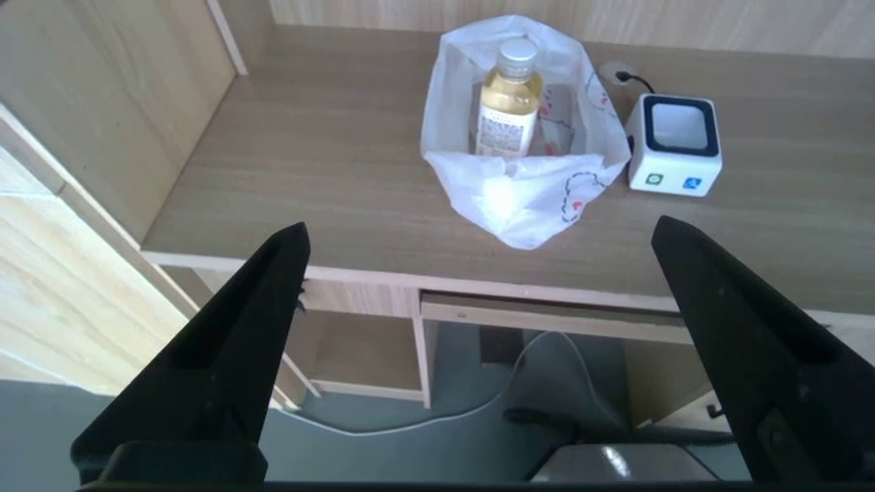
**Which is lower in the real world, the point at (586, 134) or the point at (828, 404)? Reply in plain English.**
The point at (586, 134) is lower.

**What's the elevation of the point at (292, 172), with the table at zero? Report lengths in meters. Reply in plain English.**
Its height is 0.000 meters.

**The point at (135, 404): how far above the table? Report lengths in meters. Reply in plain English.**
Its height is 0.359 meters.

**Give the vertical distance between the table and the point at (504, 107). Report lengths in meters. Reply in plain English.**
It's 0.129 meters up.

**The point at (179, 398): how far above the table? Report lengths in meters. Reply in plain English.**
It's 0.357 meters up.

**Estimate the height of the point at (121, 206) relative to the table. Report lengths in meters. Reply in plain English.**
It's 0.048 meters up.

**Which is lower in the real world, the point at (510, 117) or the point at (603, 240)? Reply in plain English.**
The point at (603, 240) is lower.

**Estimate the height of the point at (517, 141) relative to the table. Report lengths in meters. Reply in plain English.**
It's 0.087 meters up.

